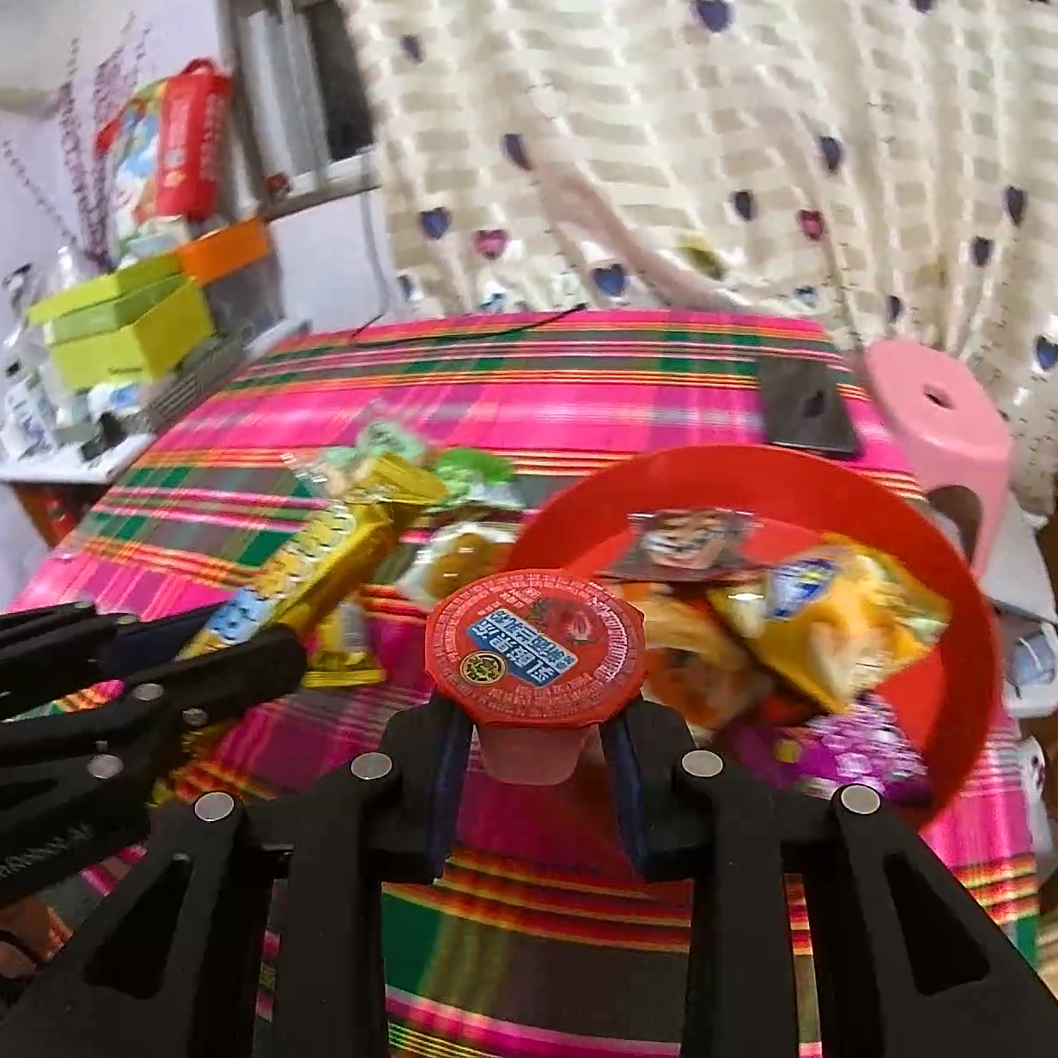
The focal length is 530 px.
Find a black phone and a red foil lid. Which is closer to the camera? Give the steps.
Black phone: at (798, 389), depth ≈ 39.9 cm
Red foil lid: at (525, 648), depth ≈ 10.3 cm
Compare the depths: 10.3 < 39.9
Closer to the camera: red foil lid
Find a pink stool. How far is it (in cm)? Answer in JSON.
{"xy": [951, 432], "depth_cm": 43.3}
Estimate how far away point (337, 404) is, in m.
0.502
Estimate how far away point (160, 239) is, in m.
0.587
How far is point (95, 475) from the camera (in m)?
0.532
